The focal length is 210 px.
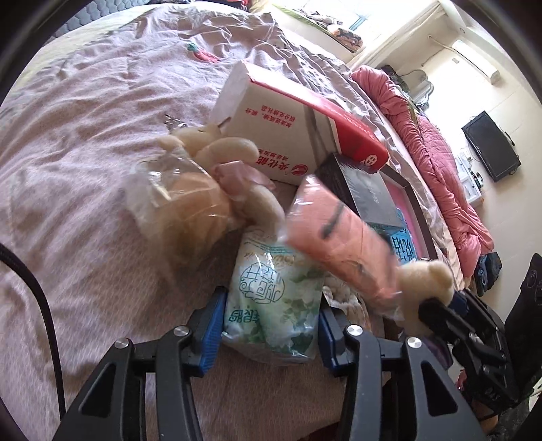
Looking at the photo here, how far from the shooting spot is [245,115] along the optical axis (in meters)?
0.128

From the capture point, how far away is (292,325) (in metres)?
0.089

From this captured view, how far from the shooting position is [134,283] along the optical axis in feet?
0.321

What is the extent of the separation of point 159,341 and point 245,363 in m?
0.066

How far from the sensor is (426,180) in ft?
2.298

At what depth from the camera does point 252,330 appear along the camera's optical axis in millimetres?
92

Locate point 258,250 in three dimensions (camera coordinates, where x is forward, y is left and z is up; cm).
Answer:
(11.1, 0.5, -0.7)

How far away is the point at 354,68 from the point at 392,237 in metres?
2.757

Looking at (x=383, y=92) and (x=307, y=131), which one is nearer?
(x=307, y=131)

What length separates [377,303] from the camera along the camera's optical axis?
11.0 cm

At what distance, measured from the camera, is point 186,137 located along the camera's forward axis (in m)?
0.118

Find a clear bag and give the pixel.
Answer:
(189, 207)

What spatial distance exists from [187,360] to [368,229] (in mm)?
115

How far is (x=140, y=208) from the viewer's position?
94 mm

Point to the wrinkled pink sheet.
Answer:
[84,136]

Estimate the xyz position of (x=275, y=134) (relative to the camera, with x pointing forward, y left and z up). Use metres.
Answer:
(0.146, -0.005, 0.079)

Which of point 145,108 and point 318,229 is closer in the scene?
point 318,229

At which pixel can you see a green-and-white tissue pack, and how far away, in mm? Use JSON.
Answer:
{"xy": [274, 288], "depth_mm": 99}

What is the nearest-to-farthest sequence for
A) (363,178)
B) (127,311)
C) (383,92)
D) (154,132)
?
(127,311) < (154,132) < (363,178) < (383,92)

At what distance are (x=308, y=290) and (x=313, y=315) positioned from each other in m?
0.013
